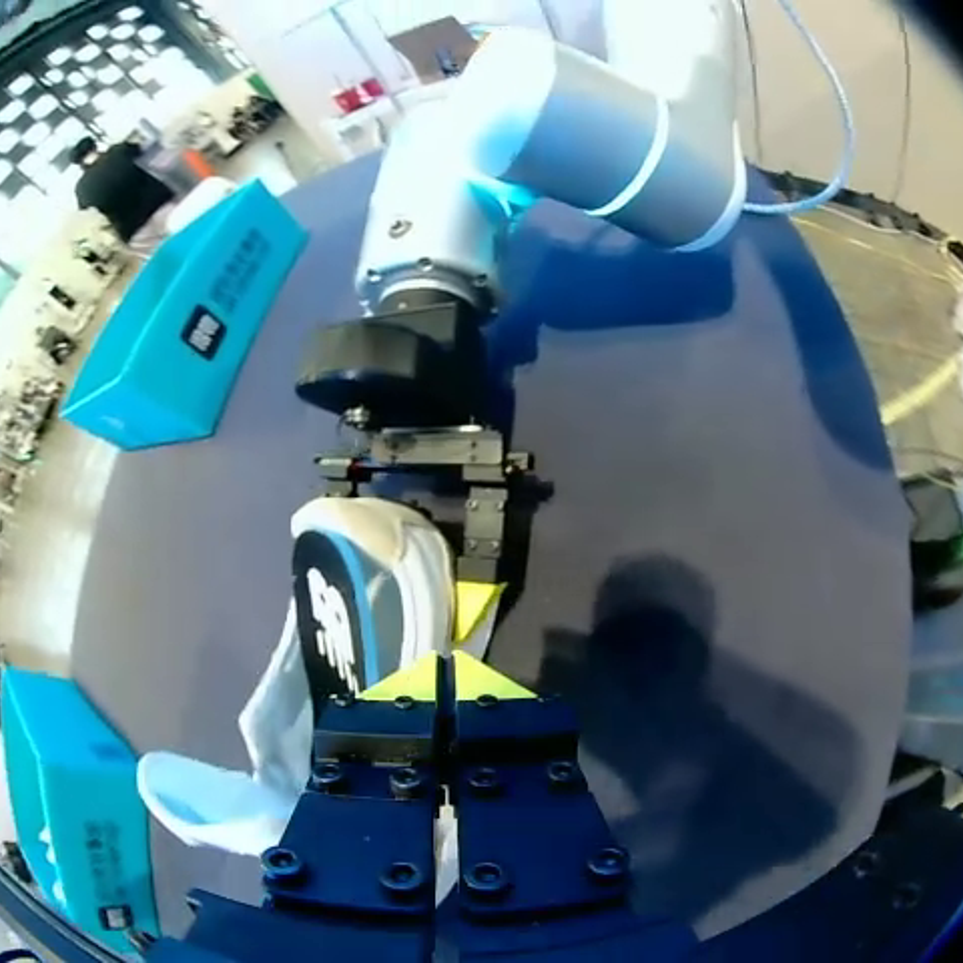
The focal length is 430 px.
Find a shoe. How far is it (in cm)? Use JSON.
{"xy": [374, 562], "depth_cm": 16.9}
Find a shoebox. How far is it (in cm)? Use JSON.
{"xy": [163, 362], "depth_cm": 36.9}
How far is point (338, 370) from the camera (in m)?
0.169
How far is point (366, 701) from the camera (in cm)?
8.7
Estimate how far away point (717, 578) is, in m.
0.206
